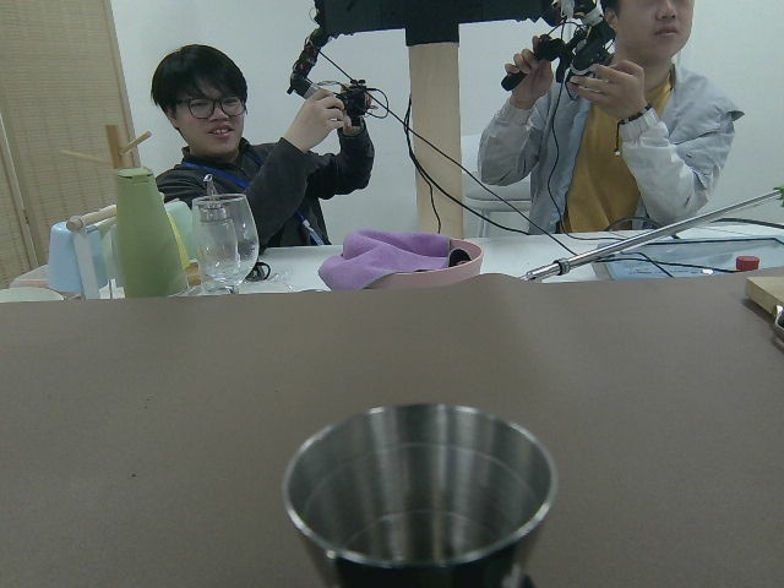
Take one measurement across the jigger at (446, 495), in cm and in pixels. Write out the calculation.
Actual size ≈ 9.5 cm
Endpoints: (284, 495), (555, 495)
Size in pixels = 555 - 284 = 271 px
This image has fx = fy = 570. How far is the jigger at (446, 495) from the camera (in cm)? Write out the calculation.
Distance from the camera = focal length × actual size / size in pixels = 570 × 9.5 / 271 = 20.0 cm
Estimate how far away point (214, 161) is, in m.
1.24
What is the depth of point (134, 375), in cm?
42.8
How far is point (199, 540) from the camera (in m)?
0.25
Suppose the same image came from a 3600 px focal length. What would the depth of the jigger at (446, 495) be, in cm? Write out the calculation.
Distance from the camera = focal length × actual size / size in pixels = 3600 × 9.5 / 271 = 126.2 cm
